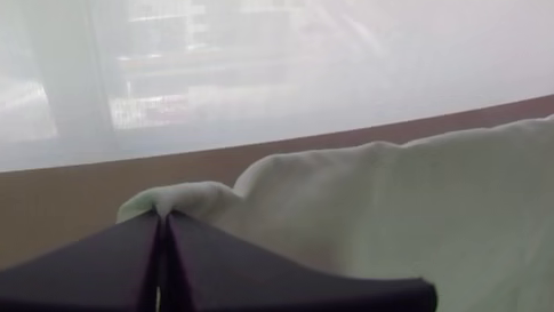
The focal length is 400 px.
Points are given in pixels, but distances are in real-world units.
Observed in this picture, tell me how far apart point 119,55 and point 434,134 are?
1.173 ft

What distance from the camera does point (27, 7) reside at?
1.127 ft

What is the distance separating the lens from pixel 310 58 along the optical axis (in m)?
0.52

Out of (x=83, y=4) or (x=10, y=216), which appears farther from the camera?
(x=83, y=4)

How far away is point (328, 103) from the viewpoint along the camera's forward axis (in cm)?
58.8

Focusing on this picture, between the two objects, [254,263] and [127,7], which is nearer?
[254,263]

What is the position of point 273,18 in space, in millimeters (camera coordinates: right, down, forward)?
(1, -165, 462)

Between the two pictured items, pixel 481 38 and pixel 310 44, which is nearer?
pixel 310 44

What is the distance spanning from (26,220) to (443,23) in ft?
1.96

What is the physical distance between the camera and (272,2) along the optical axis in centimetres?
44.7

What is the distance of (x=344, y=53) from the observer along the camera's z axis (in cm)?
53.3

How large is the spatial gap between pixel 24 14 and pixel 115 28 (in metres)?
0.11

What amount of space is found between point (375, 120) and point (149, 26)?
0.40m

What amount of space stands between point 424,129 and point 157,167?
238mm

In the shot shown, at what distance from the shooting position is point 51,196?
0.25 metres

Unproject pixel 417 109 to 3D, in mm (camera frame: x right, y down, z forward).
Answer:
(252, -75, 663)

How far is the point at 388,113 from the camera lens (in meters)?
0.65

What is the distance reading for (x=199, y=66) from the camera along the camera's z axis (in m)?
0.48

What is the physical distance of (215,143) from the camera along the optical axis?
57.5cm

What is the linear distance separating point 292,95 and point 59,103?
0.32 meters

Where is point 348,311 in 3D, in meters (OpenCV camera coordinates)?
(0.009, 0.018, 0.043)

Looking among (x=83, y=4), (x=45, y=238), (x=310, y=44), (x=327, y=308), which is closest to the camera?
(x=327, y=308)

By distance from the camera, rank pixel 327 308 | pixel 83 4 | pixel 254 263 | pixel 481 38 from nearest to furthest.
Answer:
1. pixel 327 308
2. pixel 254 263
3. pixel 83 4
4. pixel 481 38
